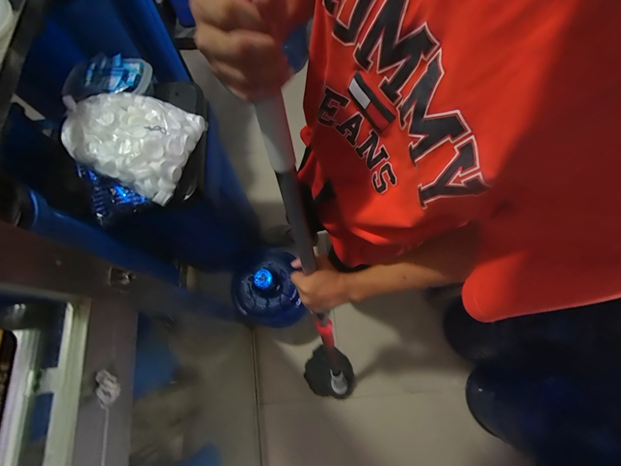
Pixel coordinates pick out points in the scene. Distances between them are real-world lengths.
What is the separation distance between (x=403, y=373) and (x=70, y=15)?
1489mm

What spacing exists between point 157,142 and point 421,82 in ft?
1.58

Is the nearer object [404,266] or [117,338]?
[117,338]

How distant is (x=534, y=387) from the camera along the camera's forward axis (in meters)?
0.88

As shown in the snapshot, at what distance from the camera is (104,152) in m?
0.52

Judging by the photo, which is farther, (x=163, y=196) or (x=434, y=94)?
(x=163, y=196)

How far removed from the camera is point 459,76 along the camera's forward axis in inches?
7.40

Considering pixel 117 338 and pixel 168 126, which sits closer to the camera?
pixel 117 338

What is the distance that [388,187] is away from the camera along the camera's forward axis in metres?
0.34

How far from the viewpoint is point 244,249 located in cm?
110.1

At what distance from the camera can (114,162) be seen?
1.714 ft

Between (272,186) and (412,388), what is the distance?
119.9 centimetres

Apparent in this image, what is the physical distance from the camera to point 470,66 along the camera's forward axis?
18.0 cm

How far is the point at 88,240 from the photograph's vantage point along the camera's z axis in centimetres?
52.3

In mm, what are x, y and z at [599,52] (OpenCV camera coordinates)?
(132, -82, 131)

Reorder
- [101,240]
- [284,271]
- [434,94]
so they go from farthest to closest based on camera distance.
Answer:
[284,271] > [101,240] > [434,94]

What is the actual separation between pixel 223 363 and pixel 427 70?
1277 mm

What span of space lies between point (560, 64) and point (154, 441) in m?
1.37

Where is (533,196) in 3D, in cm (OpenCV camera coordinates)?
(16.4, -2.7, 21.2)

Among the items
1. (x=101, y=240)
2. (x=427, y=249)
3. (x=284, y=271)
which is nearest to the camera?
(x=427, y=249)

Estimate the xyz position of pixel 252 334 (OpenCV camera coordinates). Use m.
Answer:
(-0.249, 0.438, 1.246)

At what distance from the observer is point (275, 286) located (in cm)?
94.9

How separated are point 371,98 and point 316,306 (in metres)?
0.35
